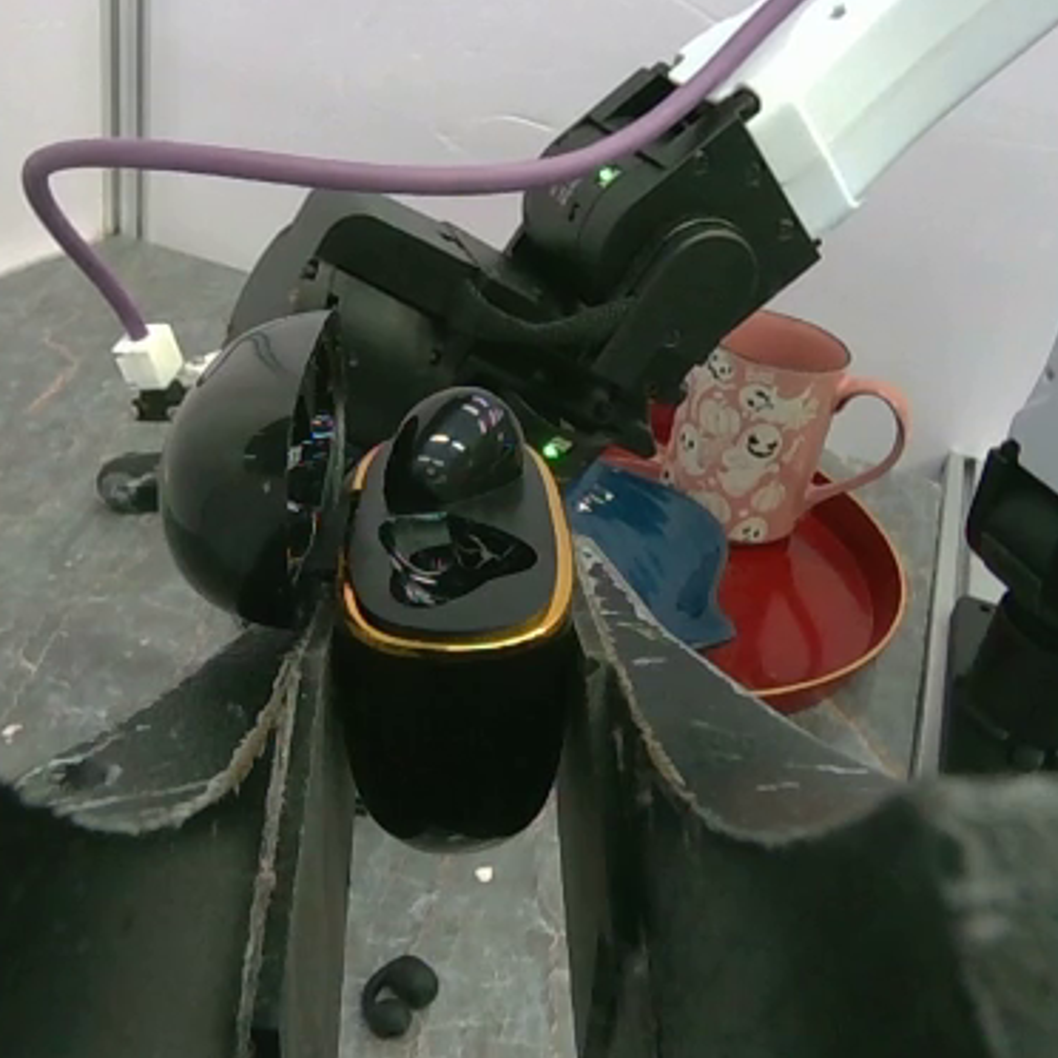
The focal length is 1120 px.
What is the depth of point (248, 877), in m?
0.063
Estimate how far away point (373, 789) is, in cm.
12.9
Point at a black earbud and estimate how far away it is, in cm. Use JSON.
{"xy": [405, 988], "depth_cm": 37.0}
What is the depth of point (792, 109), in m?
0.310
